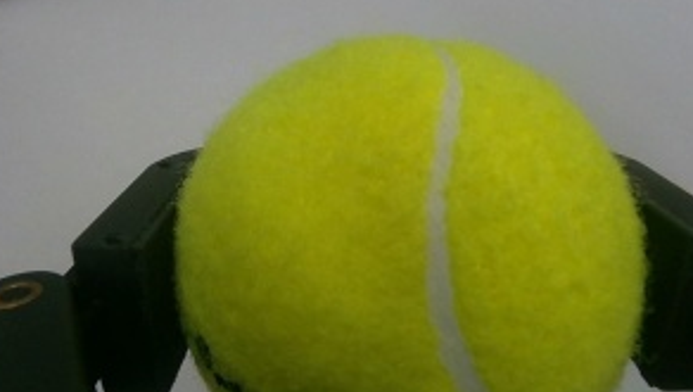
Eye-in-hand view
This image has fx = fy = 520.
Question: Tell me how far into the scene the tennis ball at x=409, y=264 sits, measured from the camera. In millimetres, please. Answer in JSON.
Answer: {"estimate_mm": 56}

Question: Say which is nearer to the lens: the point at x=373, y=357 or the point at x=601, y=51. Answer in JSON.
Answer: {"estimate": "point at x=373, y=357"}

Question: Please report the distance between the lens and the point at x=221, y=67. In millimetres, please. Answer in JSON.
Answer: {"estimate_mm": 232}

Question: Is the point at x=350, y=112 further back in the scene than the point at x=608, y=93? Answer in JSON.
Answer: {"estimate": false}

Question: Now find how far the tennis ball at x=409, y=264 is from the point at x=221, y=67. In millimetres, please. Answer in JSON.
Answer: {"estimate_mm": 197}

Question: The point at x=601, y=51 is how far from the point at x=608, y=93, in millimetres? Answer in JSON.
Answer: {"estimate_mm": 23}

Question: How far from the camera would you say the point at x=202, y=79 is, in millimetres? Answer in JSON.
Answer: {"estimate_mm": 230}

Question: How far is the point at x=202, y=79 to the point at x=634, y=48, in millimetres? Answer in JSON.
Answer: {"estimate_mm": 193}

